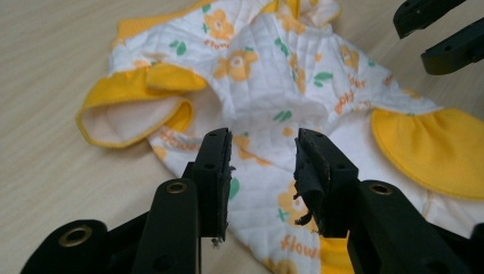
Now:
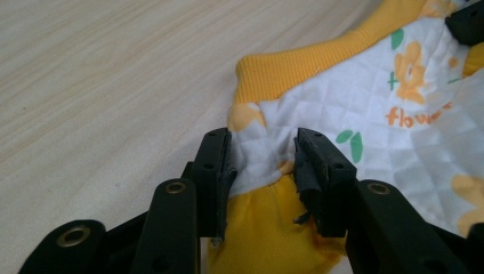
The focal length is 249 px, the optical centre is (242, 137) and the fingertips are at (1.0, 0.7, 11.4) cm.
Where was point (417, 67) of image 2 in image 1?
[226, 24]
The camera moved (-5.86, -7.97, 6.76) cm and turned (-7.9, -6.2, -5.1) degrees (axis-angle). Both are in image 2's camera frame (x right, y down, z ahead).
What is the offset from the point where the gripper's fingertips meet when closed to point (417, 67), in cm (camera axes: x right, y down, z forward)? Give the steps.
Same point in image 1: (226, 24)
Lens distortion: small
With the camera's turn undone = (226, 24) rotated by (7.9, 6.2, 5.1) degrees = (265, -20)
Parallax in x = 265 - 417 = -152 px
Pixels from centre = 265 - 242 = 23 px
Depth = (focal length * move right - pixels from centre * move ahead) / parallax = (249 * (-5.86) - 23 * 6.76) / (-152) = (-1459.14 - 155.48) / (-152) = -1614.62 / (-152) = 10.6 cm
Right of the camera = (x - centre x) * depth / focal length = (417 - 242) * 10.6 / 249 = 7.4 cm
Down from the camera = (y - centre y) * depth / focal length = (67 - 137) * 10.6 / 249 = -3.0 cm
Offset = (right, down, depth) - fingertips = (7.4, -3.0, 10.6) - (1.0, 0.7, 11.4) = (6.4, -3.7, -0.8) cm
Between the fingers? no
